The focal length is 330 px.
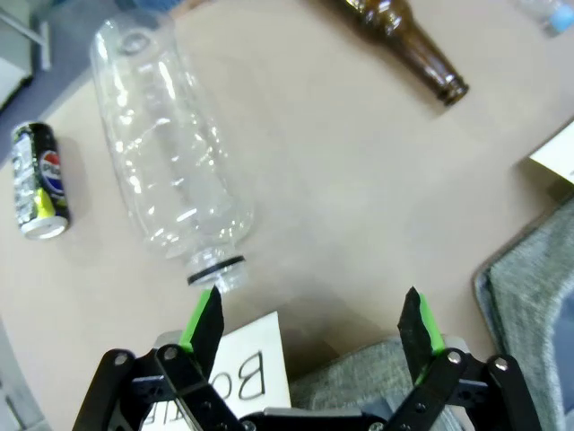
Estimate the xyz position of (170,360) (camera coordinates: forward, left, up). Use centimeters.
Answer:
(8.9, 3.6, -4.3)

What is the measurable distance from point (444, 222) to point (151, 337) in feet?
0.852

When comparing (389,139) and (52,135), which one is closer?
(389,139)

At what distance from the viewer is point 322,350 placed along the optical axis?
23.4 centimetres

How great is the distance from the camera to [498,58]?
22.6cm

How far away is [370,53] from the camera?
9.62 inches

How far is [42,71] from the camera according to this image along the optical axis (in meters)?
1.017

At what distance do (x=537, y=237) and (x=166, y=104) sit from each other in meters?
0.324

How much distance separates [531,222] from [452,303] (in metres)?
0.097

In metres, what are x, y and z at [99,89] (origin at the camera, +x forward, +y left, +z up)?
(0.286, 0.199, 0.139)

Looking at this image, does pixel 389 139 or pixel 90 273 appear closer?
pixel 389 139

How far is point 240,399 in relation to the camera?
0.577 ft

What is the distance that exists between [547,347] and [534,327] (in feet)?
0.049

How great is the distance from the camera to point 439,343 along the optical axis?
3.79 inches

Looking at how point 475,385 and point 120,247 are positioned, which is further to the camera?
point 120,247

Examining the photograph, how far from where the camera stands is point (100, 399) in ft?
0.231

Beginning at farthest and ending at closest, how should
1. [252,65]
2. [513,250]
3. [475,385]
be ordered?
[252,65], [513,250], [475,385]

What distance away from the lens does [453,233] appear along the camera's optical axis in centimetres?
22.5

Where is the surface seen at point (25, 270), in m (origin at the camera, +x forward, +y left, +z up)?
(0.287, 0.303, -0.058)

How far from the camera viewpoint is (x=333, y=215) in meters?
0.240

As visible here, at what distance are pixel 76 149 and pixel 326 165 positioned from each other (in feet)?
0.833

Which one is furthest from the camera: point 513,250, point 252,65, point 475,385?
point 252,65

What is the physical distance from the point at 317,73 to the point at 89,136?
23.3cm
